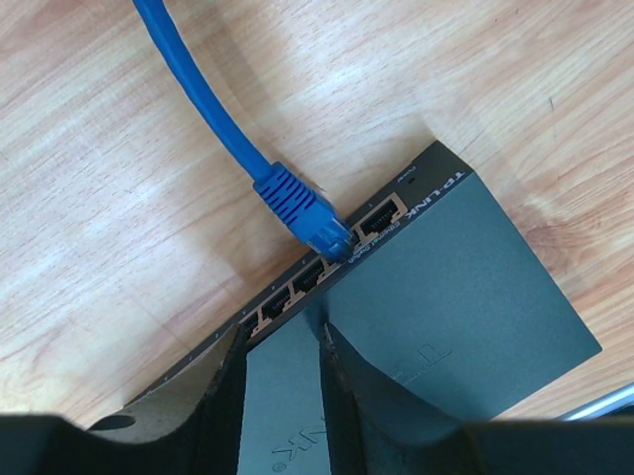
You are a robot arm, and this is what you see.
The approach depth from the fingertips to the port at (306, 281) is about 16 mm.
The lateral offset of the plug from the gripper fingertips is 7 mm right.
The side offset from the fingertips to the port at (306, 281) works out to 8 mm right.
